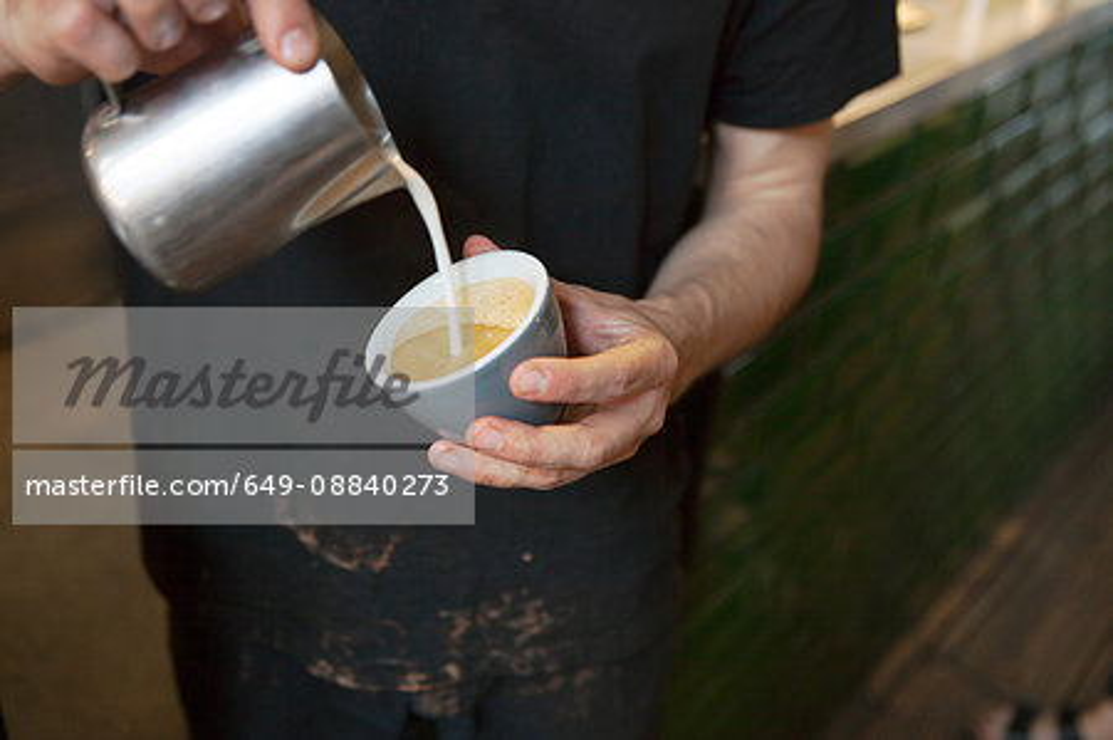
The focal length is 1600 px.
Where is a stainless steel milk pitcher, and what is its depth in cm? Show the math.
Location: (236, 159)
Edges: (97, 199), (379, 112)
Size in the image = sqrt((379 - 97)^2 + (199 - 112)^2) = 295 px
Real size ≈ 12.2 cm
Depth = focal length * real size / size in the image = 1600 * 12.2 / 295 = 66.2 cm
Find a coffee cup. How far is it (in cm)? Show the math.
Location: (483, 370)
Edges: (404, 407), (550, 285)
Size in the image = sqrt((550 - 404)^2 + (407 - 285)^2) = 190 px
Real size ≈ 8.1 cm
Depth = focal length * real size / size in the image = 1600 * 8.1 / 190 = 68.2 cm
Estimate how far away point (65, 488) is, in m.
0.863
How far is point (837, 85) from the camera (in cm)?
89.1
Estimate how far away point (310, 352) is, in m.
0.823
